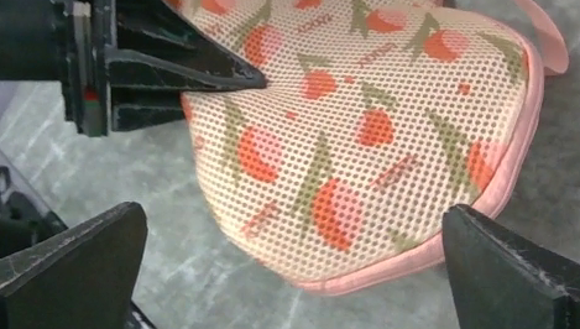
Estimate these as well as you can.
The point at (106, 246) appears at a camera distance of 12.6 centimetres.
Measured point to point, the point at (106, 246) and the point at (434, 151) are 14.4 centimetres apart.
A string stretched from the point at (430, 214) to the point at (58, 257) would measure 15.1 centimetres.
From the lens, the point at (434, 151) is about 22.4 centimetres away.
